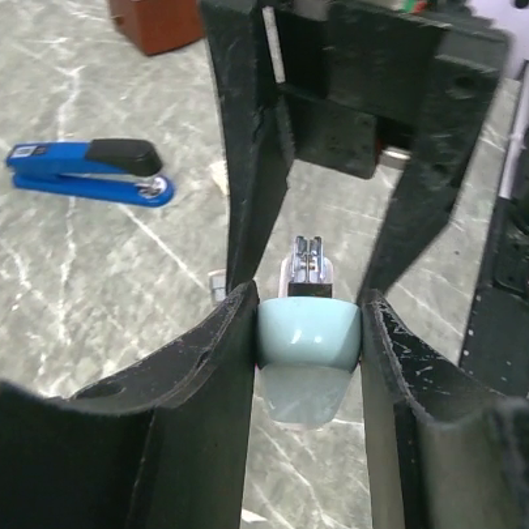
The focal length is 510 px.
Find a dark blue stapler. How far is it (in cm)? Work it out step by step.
Location: (46, 166)
Edge pixels: (6, 159), (161, 174)
Span in the image = sqrt((161 - 6)**2 + (174 - 159)**2) = 156 px
True span ~ 14.5 cm
Depth = focal length * true span / span in the image = 510 * 14.5 / 156 = 47.4 cm
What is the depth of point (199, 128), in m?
0.566
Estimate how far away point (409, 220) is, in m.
0.184
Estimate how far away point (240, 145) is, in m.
0.193
